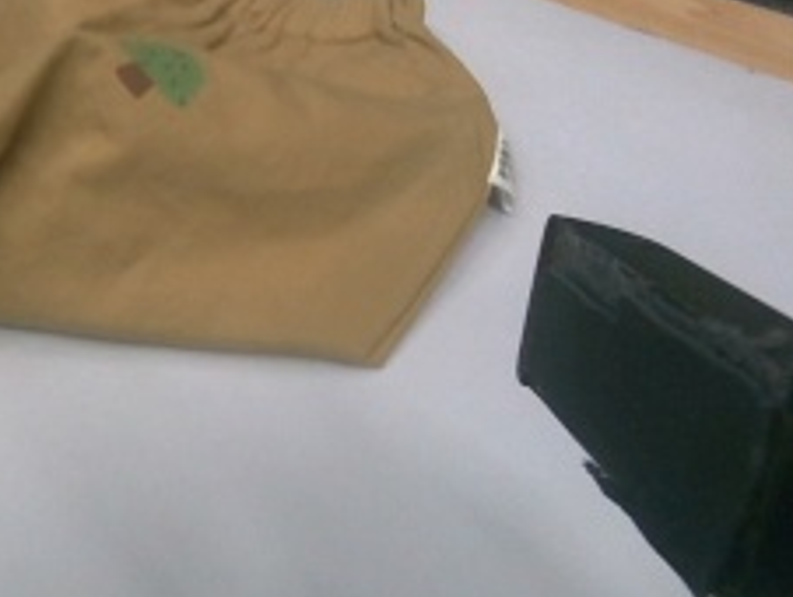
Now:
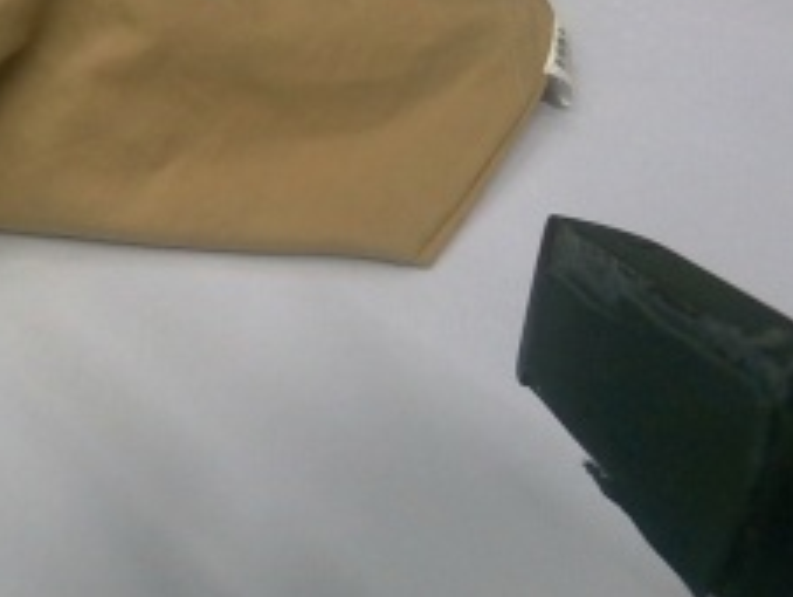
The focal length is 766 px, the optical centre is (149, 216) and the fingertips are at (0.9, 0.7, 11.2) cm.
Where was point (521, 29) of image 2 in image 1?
[467, 142]
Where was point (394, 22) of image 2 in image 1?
[350, 134]
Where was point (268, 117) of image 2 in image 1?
[232, 221]
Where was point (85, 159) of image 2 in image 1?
[60, 257]
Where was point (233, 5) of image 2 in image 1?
[201, 116]
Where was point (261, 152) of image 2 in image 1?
[225, 253]
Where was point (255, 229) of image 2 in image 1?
[219, 327]
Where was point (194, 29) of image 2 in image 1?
[165, 139]
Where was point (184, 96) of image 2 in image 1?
[154, 200]
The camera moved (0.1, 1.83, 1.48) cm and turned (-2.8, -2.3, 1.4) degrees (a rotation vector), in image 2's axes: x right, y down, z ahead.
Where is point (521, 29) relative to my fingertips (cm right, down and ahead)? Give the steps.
In image 1: (467, 142)
Lens distortion: small
Corrected for the turn = (467, 142) rotated by (2.8, 2.3, -1.4) degrees = (503, 94)
Parallax in y = 94 - 29 = 65 px
Pixels from centre = 94 - 216 = -122 px
Depth = (focal length * move down - pixels from centre * move ahead) / parallax = (766 * 1.83 - (-122) * 1.48) / 65 = (1401.78 - (-180.56)) / 65 = 1582.34 / 65 = 24.3 cm
Right of the camera = (x - centre x) * depth / focal length = (521 - 149) * 24.3 / 766 = 11.8 cm
Down from the camera = (y - centre y) * depth / focal length = (29 - 216) * 24.3 / 766 = -5.9 cm
Offset = (right, down, depth) - fingertips = (11.8, -5.9, 24.3) - (0.9, 0.7, 11.2) = (10.9, -6.6, 13.1) cm
Between the fingers? no
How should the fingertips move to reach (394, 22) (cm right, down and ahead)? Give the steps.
In image 1: (350, 134)
Lens distortion: small
Corrected for the turn = (350, 134) rotated by (2.8, 2.3, -1.4) degrees = (382, 89)
Parallax in y = 89 - 22 = 67 px
Pixels from centre = 89 - 216 = -127 px
Depth = (focal length * move down - pixels from centre * move ahead) / parallax = (766 * 1.83 - (-127) * 1.48) / 67 = (1401.78 - (-187.96)) / 67 = 1589.74 / 67 = 23.7 cm
Right of the camera = (x - centre x) * depth / focal length = (394 - 149) * 23.7 / 766 = 7.6 cm
Down from the camera = (y - centre y) * depth / focal length = (22 - 216) * 23.7 / 766 = -6.0 cm
Offset = (right, down, depth) - fingertips = (7.6, -6.0, 23.7) - (0.9, 0.7, 11.2) = (6.7, -6.7, 12.5) cm
Between the fingers? no
